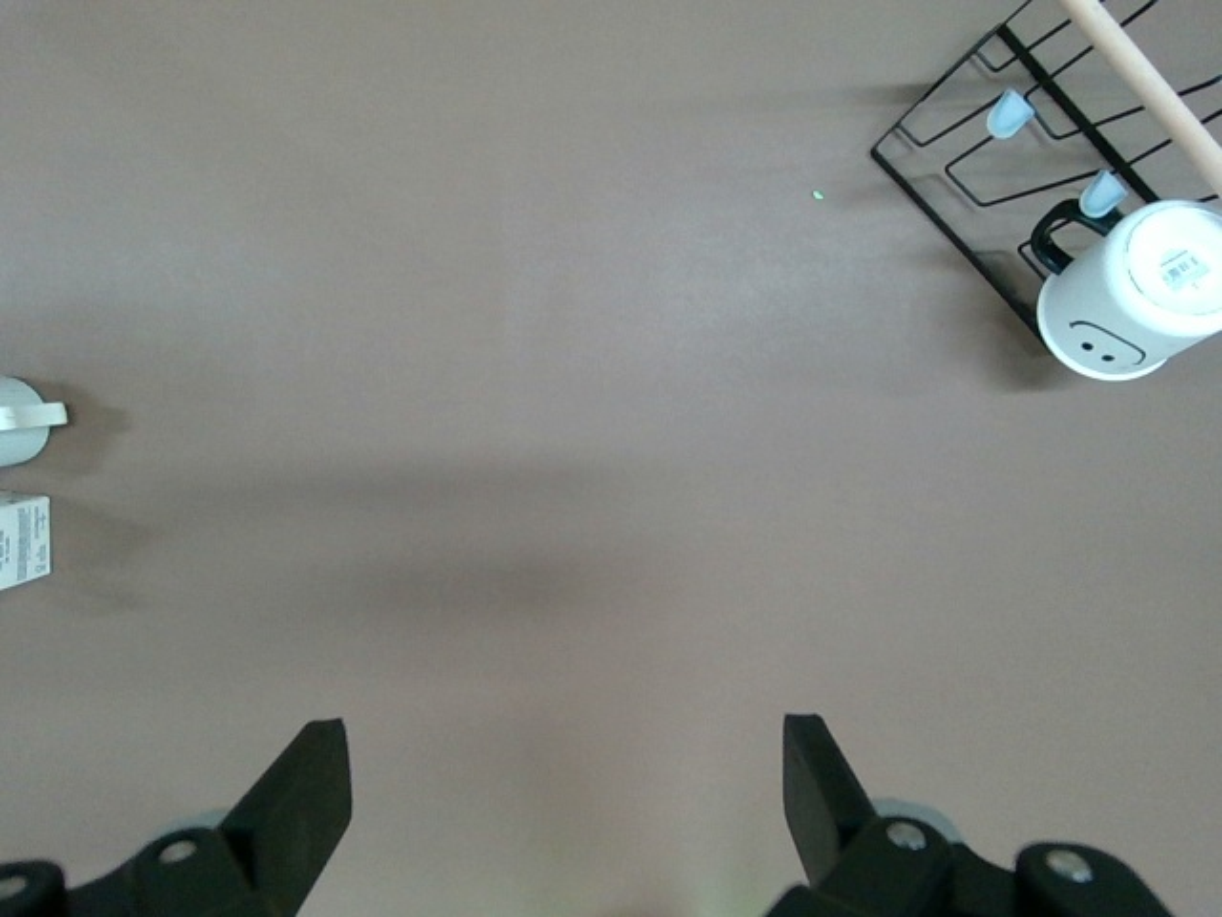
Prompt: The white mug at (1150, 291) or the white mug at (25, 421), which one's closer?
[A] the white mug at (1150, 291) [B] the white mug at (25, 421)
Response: A

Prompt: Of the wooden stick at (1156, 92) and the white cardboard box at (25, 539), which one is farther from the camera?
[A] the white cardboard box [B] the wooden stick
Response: A

